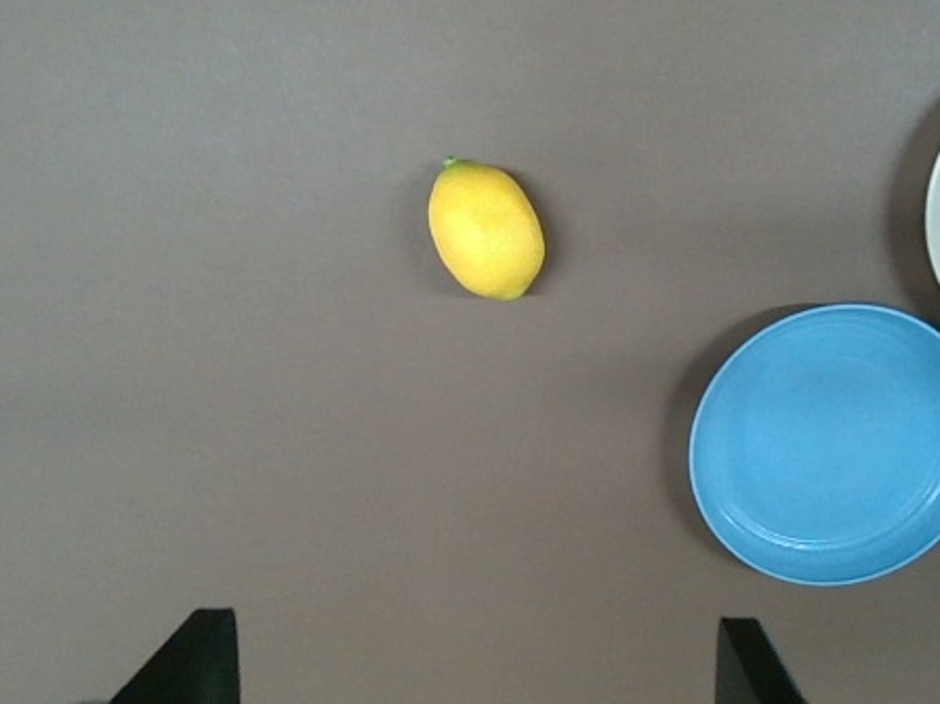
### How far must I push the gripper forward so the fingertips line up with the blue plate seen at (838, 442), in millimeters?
390

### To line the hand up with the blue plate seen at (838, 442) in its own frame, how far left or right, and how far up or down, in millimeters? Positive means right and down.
+220, +36

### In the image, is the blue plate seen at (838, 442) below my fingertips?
no

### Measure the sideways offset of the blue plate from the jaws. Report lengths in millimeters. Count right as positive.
+220

